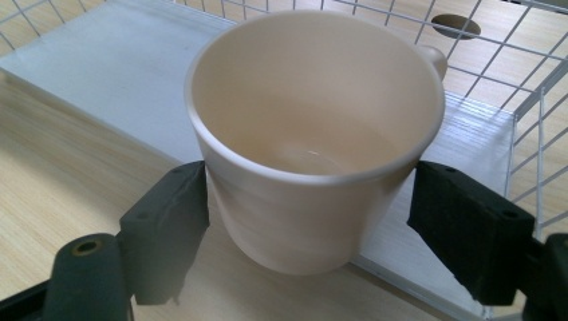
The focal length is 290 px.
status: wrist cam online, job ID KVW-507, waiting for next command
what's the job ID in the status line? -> KVW-507
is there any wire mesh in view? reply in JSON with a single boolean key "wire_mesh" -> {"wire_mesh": true}
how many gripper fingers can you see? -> Two gripper fingers
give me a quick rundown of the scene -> A beige mug sits between the two dark fingers of a gripper. Behind and under it there's a flat grey panel with wire mesh along its far side, all on a light wood-grain surface.
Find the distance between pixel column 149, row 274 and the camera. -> around 67 mm
